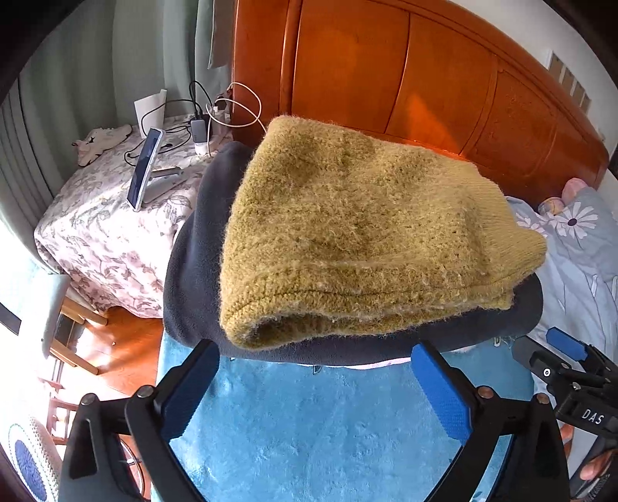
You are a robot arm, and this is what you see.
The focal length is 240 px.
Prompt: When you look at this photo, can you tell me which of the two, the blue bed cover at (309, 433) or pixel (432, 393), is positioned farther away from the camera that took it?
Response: blue bed cover at (309, 433)

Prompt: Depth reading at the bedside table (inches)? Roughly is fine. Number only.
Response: 14

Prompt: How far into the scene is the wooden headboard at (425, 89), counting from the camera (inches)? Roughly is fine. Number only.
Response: 16

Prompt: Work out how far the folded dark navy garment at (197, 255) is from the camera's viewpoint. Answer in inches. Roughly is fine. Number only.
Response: 6

